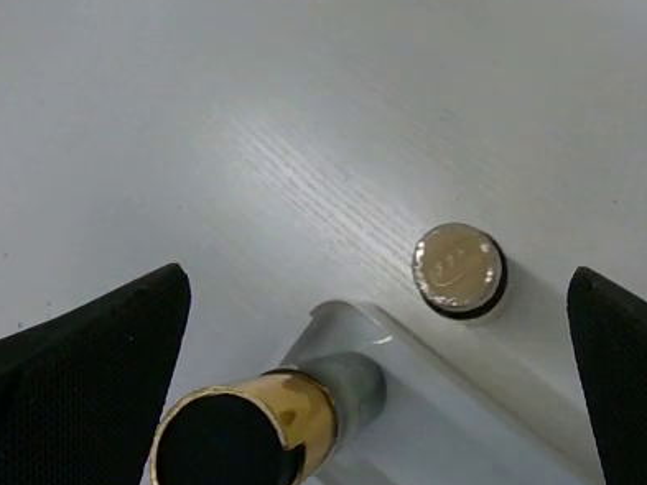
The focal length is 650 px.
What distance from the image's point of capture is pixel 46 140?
1.405 feet

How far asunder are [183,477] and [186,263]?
0.207 metres

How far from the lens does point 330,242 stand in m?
0.374

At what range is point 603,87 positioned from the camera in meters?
0.340

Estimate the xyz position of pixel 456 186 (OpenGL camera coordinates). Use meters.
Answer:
(0.075, 0.031, -0.357)

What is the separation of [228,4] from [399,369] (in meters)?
0.246

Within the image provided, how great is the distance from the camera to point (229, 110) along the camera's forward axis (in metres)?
0.398

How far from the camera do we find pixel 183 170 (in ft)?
1.318

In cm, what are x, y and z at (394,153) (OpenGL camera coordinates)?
(4.1, 5.1, -36.8)

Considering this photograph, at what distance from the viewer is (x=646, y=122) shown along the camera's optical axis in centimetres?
33.3

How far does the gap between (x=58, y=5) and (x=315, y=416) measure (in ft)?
1.141

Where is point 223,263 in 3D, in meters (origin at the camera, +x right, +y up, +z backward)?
(-0.058, -0.012, -0.389)

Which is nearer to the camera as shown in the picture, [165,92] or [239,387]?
[239,387]

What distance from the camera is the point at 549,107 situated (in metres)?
0.348

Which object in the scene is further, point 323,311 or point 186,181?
point 186,181

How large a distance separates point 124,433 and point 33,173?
0.347m

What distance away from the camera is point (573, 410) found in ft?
1.082

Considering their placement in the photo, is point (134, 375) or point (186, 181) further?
point (186, 181)

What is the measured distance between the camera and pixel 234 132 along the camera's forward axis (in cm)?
39.5

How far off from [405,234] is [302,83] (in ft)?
0.366

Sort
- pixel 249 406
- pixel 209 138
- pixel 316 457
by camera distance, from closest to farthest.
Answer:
1. pixel 249 406
2. pixel 316 457
3. pixel 209 138

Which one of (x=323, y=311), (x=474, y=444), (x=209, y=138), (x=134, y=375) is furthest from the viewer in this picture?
(x=209, y=138)

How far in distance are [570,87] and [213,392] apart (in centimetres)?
26.0
